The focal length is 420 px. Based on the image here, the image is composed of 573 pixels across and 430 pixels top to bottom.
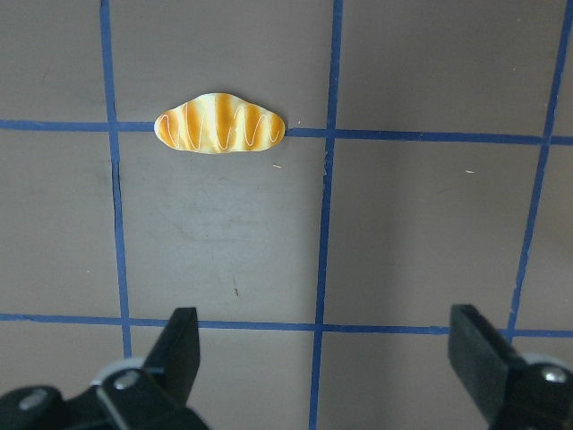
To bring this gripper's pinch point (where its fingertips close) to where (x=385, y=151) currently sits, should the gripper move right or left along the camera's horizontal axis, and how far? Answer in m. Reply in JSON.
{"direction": "right", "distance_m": 0.091}

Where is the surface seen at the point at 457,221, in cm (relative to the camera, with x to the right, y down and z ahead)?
(19.2, 0.9, 48.9)

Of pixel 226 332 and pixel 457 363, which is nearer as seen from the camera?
pixel 457 363

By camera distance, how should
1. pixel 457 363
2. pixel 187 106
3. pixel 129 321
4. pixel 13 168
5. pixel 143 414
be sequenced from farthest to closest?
1. pixel 129 321
2. pixel 13 168
3. pixel 187 106
4. pixel 457 363
5. pixel 143 414

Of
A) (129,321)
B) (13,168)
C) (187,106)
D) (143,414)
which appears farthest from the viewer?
(129,321)

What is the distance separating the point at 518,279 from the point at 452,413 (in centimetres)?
20.3

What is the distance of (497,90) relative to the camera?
451 mm

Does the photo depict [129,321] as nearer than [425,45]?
No

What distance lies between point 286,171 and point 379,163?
0.104m

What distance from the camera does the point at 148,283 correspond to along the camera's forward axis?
510 mm

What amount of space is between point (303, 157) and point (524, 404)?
1.310 feet

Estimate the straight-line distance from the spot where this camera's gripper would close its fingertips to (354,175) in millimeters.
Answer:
332

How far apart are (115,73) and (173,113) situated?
8.1 cm

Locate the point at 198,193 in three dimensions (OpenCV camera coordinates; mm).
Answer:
(-110, -23, 481)

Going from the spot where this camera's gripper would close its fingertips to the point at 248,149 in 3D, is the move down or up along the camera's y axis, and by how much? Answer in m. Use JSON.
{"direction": "up", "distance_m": 0.107}

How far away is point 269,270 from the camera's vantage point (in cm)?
50.5

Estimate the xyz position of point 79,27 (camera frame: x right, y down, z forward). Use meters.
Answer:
(-0.224, -0.195, 0.436)

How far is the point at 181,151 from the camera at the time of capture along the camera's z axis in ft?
1.539

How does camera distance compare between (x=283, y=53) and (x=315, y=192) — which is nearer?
(x=283, y=53)

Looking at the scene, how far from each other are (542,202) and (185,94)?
0.421 m

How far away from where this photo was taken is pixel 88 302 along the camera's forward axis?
20.35 inches

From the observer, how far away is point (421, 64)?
0.445 meters

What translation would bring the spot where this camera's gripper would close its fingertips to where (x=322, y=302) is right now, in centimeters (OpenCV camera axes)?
(2.4, 7.1, 35.7)

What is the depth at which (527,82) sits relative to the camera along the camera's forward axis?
44.9cm

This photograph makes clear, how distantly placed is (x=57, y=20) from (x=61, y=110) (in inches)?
3.63

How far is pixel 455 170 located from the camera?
1.554 ft

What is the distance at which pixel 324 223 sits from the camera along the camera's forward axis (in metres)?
0.490
